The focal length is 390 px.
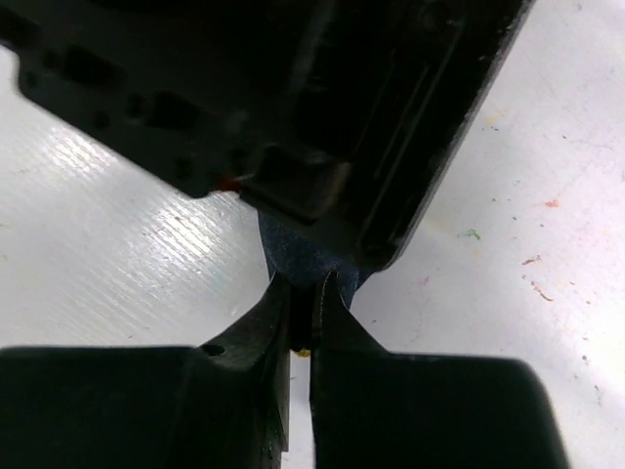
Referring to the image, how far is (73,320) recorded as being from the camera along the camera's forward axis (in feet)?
0.554

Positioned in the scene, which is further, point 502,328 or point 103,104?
point 502,328

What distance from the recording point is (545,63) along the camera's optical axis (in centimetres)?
16.8

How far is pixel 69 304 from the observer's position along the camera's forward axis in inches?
6.62

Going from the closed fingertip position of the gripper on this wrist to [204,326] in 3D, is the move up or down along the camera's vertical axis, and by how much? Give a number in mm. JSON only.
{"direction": "down", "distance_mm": 24}

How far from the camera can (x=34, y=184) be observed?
0.163 meters

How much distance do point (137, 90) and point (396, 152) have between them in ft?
0.131

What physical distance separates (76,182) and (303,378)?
163mm

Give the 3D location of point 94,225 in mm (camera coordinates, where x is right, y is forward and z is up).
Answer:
(-98, 166, 3)

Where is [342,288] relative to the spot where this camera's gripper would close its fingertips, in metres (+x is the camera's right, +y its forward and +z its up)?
(0.013, -0.010, -0.002)

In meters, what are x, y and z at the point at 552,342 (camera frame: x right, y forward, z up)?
(0.110, 0.180, -0.052)

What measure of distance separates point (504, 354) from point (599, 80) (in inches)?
5.17

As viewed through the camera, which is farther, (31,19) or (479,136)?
(479,136)

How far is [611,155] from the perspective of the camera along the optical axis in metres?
0.173

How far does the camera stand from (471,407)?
0.101 ft

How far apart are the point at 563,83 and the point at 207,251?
6.89 inches

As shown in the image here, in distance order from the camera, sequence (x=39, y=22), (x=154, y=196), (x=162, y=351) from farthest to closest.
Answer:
(x=154, y=196)
(x=39, y=22)
(x=162, y=351)

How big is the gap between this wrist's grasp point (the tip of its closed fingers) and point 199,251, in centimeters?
5.3

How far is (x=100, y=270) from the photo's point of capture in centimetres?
16.7

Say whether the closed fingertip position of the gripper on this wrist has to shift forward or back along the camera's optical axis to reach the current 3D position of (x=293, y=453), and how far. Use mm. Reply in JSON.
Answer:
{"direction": "back", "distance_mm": 47}

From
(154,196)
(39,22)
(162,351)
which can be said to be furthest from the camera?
(154,196)

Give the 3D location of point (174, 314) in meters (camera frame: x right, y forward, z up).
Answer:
(-0.065, 0.171, -0.036)

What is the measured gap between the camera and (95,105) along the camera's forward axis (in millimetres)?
64

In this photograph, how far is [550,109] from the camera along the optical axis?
17.0 centimetres

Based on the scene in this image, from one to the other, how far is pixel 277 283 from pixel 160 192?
0.076 m

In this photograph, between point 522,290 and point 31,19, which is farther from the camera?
point 522,290

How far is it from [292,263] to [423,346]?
8.5cm
